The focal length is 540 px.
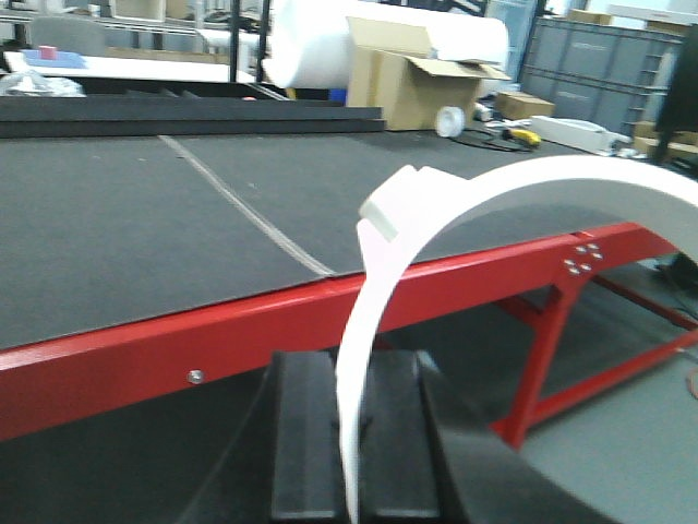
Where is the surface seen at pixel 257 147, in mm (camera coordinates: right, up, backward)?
(-211, 223, -1280)

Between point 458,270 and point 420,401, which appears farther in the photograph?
point 458,270

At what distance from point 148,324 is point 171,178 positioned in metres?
0.444

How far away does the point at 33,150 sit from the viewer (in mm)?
1104

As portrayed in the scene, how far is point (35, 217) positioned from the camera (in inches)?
33.26

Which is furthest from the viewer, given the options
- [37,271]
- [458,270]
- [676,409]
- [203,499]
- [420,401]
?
[676,409]

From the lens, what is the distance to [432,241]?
101.2 cm

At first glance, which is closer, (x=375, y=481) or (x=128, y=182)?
(x=375, y=481)

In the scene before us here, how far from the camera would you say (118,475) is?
1917 mm

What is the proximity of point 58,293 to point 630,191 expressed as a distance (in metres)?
0.676

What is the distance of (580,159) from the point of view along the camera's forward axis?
0.133 metres

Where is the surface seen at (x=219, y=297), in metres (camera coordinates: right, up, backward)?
(-0.165, -0.071, -0.704)

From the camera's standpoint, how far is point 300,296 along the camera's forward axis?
76.1 cm

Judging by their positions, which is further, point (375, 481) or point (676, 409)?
point (676, 409)

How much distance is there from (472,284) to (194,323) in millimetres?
506

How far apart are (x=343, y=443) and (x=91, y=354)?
1.952ft

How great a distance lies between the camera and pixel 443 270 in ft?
3.063

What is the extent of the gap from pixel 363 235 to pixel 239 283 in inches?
22.92

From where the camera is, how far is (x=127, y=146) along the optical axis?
1173 millimetres

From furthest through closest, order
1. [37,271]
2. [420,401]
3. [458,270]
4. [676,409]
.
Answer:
[676,409] > [458,270] > [37,271] > [420,401]

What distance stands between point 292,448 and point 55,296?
0.665 meters

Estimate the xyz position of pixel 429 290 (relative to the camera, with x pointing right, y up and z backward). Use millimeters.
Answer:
(139, -82, -925)

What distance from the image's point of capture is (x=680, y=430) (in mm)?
2535
